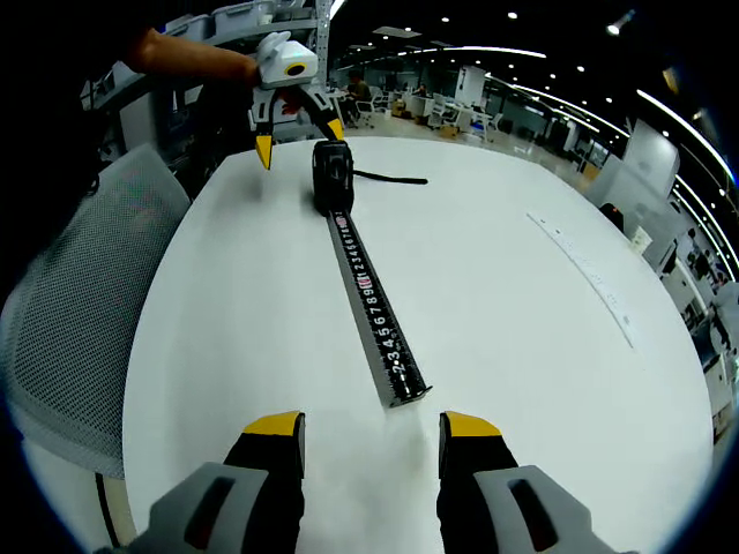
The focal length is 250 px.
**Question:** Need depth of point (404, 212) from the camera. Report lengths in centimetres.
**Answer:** Approximately 31.3 cm.

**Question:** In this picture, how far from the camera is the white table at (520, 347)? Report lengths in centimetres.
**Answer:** Roughly 19.0 cm from the viewpoint.

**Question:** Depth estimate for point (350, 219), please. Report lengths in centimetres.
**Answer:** I'd say 26.8 cm.

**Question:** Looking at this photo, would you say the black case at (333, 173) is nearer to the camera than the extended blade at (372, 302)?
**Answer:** No

